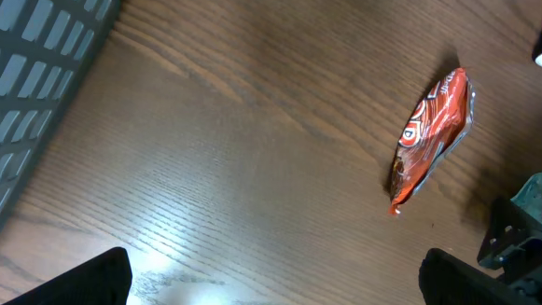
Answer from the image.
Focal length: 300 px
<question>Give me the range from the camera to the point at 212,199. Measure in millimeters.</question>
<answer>The point at 212,199 has a depth from the camera of 316 millimeters.</answer>
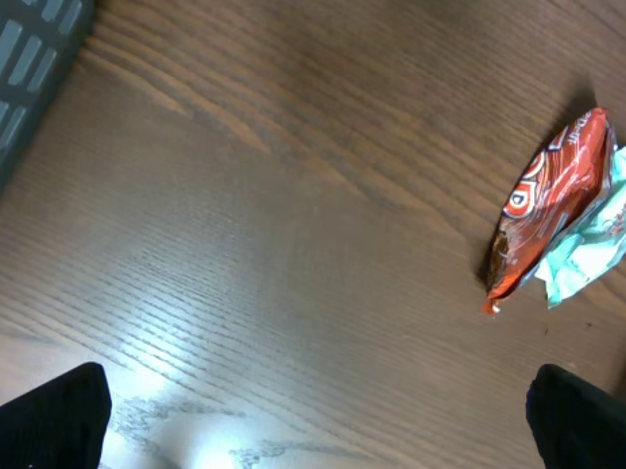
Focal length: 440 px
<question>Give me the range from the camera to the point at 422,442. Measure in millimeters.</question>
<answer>The point at 422,442 has a depth from the camera of 344 millimeters.</answer>
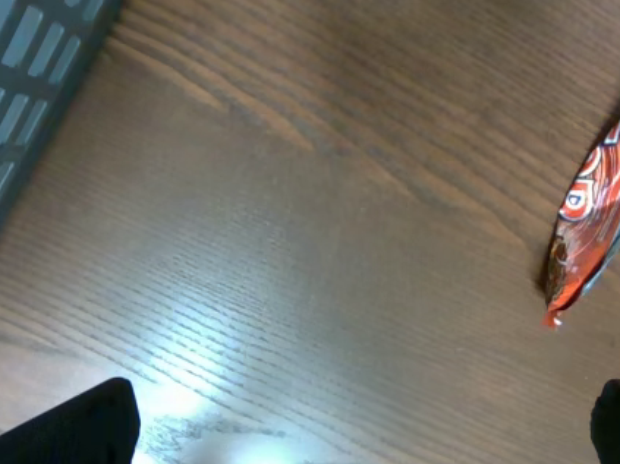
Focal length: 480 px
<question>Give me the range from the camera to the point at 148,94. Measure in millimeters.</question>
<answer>The point at 148,94 has a depth from the camera of 311 millimeters.</answer>
